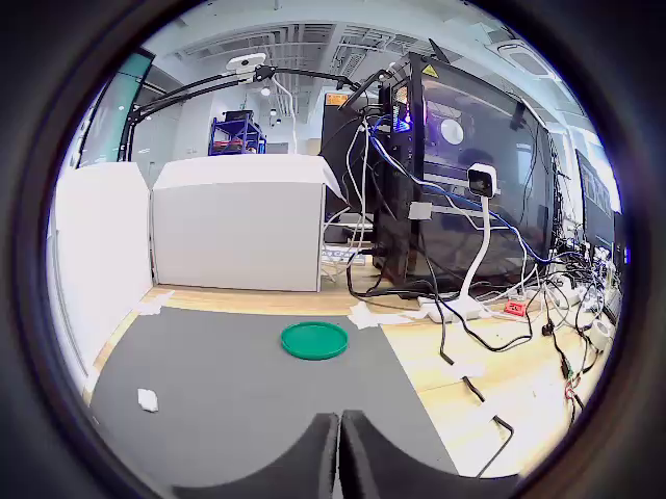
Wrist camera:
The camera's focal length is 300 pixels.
(1) Camera-to-point at (416, 135) range?
1: 90.1 cm
2: 44.3 cm
Solution: 2
(2) What is the distance between the white terminal at (148, 399) and the green lid at (314, 339), measured point to point?
1: 25.3 cm
2: 14.3 cm
Solution: 1
(3) Is the separation between the green lid at (314, 339) and the camera under 89 cm?
1: Yes
2: No
Solution: 1
